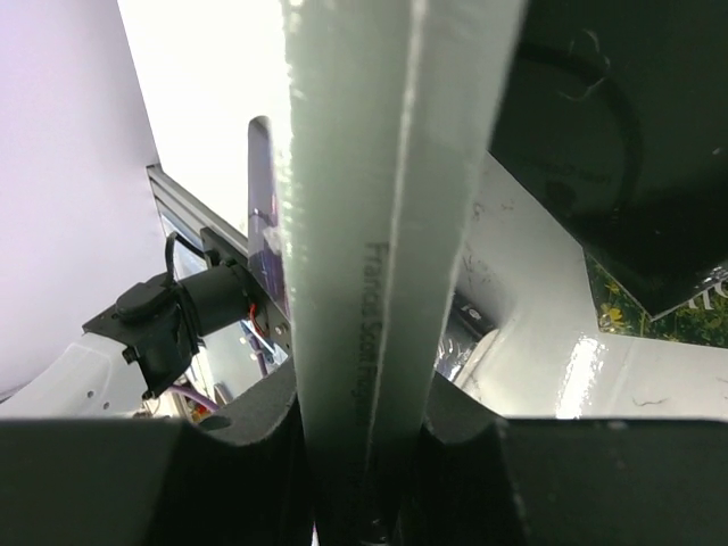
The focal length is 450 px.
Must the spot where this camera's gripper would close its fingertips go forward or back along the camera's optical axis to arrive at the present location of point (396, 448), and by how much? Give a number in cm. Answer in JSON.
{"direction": "back", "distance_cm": 7.4}

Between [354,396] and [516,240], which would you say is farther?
[516,240]

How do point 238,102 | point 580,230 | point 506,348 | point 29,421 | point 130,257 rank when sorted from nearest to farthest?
point 29,421 → point 580,230 → point 506,348 → point 238,102 → point 130,257

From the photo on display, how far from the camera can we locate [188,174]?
0.519 meters

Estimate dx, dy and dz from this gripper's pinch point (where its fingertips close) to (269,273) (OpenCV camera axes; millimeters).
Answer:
(-76, -21, 223)

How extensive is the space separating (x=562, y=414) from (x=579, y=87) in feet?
0.498

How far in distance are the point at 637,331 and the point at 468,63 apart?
14.2 cm

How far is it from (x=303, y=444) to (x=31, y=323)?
2.398ft

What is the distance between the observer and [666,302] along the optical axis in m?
0.119

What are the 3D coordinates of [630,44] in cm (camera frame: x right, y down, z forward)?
(6.1, -5.2, 10.0)

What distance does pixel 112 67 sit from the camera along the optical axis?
576 millimetres

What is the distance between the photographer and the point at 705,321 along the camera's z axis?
0.131m

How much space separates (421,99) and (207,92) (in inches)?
15.81

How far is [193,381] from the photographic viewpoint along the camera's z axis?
1.020 m

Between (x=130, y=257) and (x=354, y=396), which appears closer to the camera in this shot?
(x=354, y=396)

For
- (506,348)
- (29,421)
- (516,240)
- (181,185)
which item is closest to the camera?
(29,421)

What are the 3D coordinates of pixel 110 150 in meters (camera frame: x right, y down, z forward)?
(-0.352, -0.173, 0.619)

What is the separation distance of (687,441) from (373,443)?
4.9 cm

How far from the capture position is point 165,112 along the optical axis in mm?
498

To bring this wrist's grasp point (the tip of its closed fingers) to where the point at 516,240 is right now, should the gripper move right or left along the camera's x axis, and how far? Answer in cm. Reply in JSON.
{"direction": "right", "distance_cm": 6.9}

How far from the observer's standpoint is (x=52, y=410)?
0.314m

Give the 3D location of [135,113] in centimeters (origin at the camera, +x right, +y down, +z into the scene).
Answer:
(-31.6, -22.6, 61.7)

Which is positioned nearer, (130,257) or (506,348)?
(506,348)

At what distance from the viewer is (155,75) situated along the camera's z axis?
18.88 inches

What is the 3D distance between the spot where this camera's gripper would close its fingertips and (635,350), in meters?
0.107

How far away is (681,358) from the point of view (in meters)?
0.155

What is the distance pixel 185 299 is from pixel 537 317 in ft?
1.068
